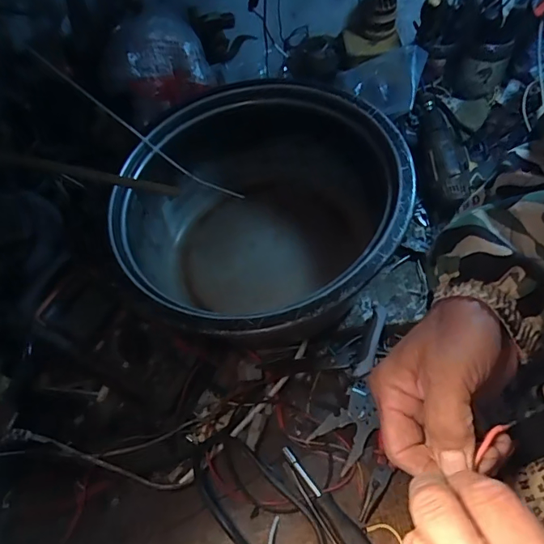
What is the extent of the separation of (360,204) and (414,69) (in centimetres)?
22.9

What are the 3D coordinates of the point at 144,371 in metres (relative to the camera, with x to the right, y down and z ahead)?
(-0.151, 0.119, 0.558)

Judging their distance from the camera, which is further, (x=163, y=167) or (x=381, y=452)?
(x=163, y=167)

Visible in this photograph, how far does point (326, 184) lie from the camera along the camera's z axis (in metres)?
0.688

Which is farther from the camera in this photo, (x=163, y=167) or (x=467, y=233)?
(x=163, y=167)

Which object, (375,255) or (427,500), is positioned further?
(375,255)

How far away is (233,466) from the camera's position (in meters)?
0.542

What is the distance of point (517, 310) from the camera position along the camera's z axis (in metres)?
0.291

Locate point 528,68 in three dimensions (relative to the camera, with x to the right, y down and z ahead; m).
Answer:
(0.453, -0.360, 0.832)

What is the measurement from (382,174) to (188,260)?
296 mm

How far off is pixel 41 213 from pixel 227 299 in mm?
261

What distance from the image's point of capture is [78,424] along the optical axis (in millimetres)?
572

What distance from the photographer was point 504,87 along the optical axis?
2.763 feet

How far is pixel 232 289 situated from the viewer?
660 millimetres

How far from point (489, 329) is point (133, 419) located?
0.450 metres

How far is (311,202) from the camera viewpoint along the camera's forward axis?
0.684m

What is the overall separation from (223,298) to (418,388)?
1.335ft

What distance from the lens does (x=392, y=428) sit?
0.285 metres

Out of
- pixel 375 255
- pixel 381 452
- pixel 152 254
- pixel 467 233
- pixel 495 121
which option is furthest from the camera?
pixel 495 121

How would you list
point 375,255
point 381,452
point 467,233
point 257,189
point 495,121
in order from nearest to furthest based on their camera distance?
point 467,233 < point 375,255 < point 381,452 < point 257,189 < point 495,121

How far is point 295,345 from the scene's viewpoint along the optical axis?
0.604m

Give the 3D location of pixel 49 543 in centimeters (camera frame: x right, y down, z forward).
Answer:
(-23.3, 28.5, 49.3)

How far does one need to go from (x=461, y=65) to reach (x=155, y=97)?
55.4cm
